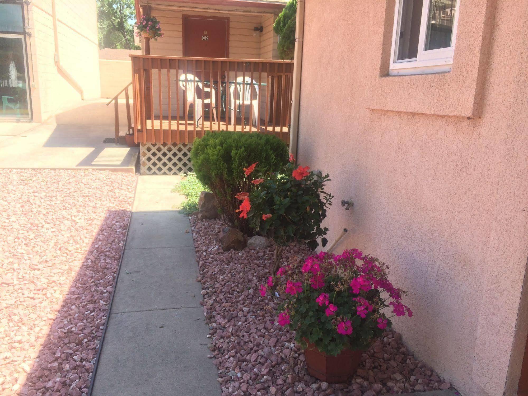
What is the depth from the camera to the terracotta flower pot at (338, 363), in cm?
251.8
